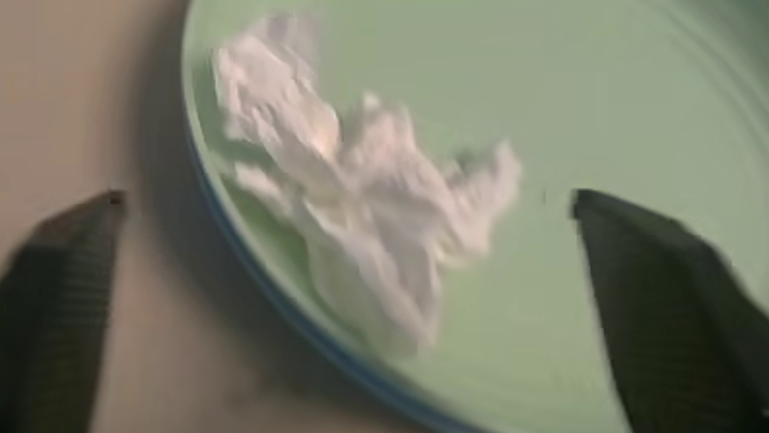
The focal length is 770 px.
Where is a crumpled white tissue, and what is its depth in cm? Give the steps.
Location: (356, 185)
Opposite edges: (224, 120), (467, 263)
Size in pixels = sqrt((467 - 224)^2 + (263 - 120)^2) = 282 px
Physical size: about 7.4 cm
Depth = focal length * physical size / size in pixels = 770 * 7.4 / 282 = 20.2 cm
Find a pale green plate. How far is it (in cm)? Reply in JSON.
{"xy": [684, 115], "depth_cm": 23.9}
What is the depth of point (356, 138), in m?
0.200
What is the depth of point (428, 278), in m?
0.182
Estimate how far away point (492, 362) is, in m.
0.190
